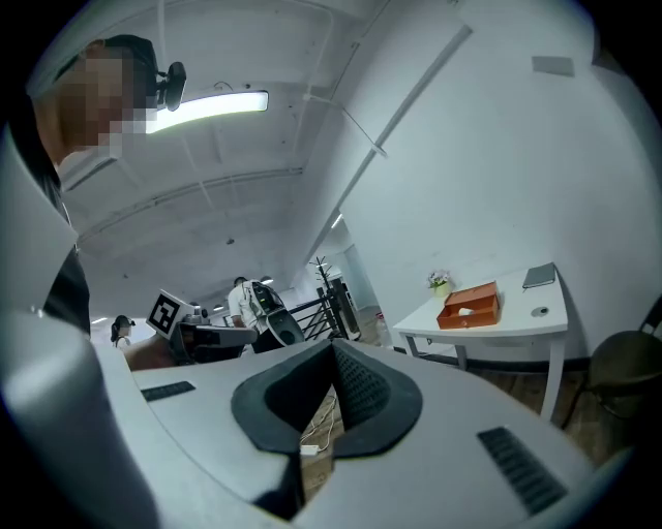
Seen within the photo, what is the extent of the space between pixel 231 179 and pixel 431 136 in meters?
2.884

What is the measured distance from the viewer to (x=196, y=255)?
396.8 cm

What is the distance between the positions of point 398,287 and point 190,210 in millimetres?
4059

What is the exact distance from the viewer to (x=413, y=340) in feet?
2.730

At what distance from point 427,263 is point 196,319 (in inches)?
57.05

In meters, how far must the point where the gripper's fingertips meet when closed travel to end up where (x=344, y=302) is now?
3.116

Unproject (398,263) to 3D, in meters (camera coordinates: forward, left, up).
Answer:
(1.513, -0.673, -0.008)

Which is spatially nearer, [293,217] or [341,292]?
[341,292]

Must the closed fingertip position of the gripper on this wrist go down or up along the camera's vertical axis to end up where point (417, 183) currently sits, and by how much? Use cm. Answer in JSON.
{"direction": "up", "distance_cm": 69.1}

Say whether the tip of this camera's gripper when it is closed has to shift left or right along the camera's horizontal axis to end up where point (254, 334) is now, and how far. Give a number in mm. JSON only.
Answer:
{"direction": "left", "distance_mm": 121}

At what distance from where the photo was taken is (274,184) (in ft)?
10.052

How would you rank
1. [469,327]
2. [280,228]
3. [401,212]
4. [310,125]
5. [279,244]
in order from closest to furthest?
[469,327] → [401,212] → [310,125] → [280,228] → [279,244]

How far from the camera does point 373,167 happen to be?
4.645ft

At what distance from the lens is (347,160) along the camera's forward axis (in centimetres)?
164.4

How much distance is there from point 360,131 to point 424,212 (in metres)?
1.063

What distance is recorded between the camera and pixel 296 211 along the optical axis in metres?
3.813

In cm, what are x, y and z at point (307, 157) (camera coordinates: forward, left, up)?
(248.7, 44.3, 190.8)

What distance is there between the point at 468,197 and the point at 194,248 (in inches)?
221.88

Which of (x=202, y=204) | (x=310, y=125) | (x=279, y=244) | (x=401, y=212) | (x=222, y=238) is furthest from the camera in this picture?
(x=279, y=244)

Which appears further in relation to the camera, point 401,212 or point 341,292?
point 341,292

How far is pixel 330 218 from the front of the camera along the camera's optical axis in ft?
8.184

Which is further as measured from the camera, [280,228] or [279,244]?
[279,244]

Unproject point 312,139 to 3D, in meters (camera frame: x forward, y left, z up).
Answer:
(2.146, 0.315, 2.007)

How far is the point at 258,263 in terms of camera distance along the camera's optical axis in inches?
236.03

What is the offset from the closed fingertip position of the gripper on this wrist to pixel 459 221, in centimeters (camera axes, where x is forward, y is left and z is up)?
(77.1, -87.9, 33.8)

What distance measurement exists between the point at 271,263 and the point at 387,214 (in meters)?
5.634

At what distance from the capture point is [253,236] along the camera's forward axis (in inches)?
181.45
